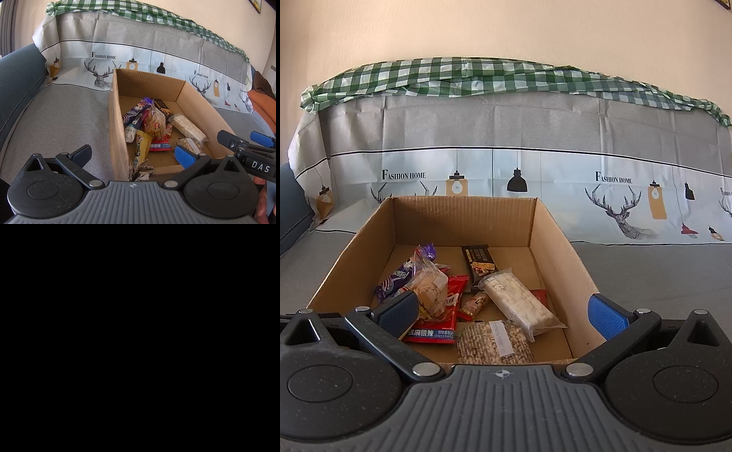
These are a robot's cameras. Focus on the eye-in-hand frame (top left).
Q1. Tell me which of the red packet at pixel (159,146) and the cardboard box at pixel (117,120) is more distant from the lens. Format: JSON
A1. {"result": "red packet"}

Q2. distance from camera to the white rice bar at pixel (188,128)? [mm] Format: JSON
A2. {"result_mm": 342}

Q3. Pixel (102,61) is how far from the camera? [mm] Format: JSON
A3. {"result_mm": 603}

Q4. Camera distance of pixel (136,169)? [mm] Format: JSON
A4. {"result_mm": 143}

